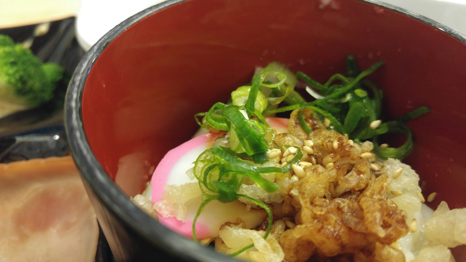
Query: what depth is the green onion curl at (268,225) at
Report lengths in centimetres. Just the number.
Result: 9.7
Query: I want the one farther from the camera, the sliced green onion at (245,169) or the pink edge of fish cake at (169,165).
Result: pink edge of fish cake
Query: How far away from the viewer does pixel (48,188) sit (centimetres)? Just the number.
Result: 15.2
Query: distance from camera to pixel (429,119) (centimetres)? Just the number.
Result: 11.8
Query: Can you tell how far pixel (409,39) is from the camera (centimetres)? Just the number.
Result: 11.5
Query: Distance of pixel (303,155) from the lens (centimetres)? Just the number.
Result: 10.4
